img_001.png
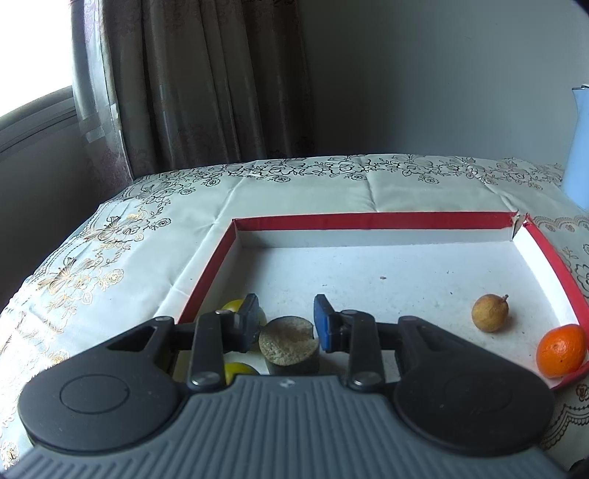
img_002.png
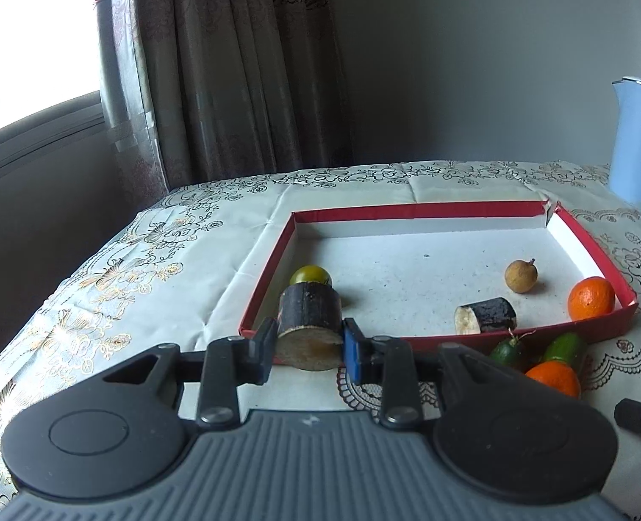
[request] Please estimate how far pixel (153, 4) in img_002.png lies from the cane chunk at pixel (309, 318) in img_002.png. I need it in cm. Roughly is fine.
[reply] 76 cm.
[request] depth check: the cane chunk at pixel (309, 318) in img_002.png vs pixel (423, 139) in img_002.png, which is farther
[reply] Pixel (423, 139) in img_002.png.
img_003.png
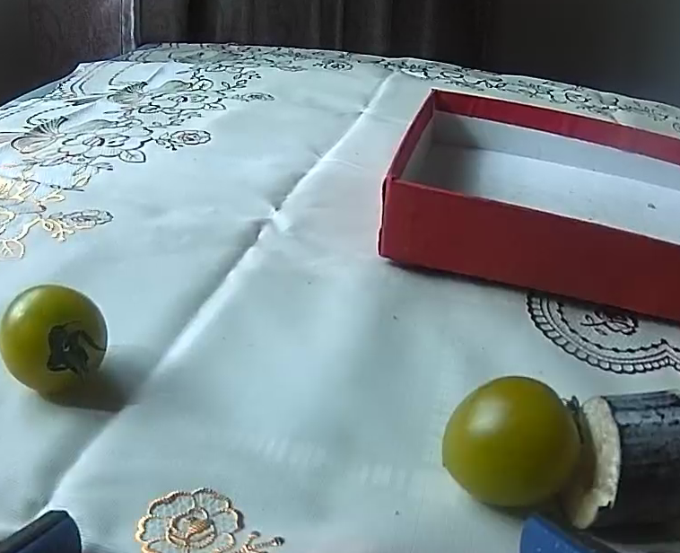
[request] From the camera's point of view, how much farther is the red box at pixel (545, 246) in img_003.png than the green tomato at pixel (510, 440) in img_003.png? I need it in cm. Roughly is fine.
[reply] 9 cm.
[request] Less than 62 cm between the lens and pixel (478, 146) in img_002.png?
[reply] No.
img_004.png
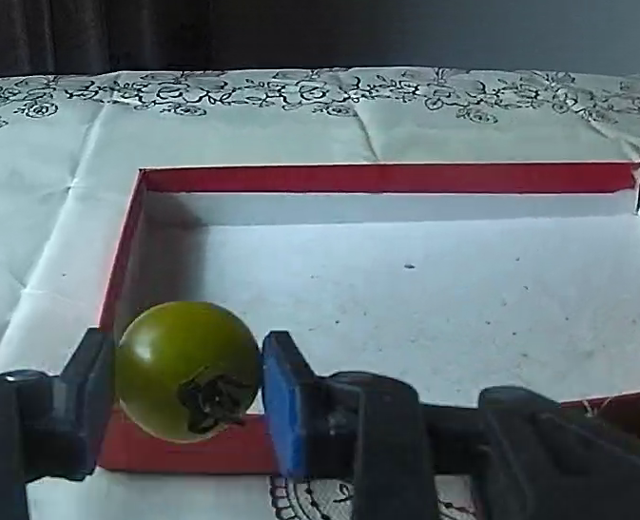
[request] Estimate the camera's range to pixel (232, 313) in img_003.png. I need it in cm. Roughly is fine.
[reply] 24 cm.
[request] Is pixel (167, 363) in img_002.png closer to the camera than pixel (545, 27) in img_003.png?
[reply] Yes.
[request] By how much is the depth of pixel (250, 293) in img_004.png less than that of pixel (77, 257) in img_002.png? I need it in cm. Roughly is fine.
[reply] 28 cm.
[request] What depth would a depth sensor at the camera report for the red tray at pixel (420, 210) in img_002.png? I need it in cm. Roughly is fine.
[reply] 33 cm.
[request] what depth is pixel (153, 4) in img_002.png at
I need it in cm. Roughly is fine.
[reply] 44 cm.
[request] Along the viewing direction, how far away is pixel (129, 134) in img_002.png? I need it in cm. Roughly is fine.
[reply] 59 cm.
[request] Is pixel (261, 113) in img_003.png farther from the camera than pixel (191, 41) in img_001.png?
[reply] No.
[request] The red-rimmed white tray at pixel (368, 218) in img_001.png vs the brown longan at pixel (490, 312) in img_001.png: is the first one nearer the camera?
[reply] No.
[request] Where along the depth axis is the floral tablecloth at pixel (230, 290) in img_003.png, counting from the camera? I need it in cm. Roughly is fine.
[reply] 25 cm.
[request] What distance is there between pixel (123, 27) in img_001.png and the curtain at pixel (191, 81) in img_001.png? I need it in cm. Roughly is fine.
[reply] 25 cm.
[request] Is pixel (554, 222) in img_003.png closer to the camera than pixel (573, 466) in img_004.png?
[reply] No.
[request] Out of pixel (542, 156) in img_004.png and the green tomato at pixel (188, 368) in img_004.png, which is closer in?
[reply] The green tomato at pixel (188, 368) in img_004.png.
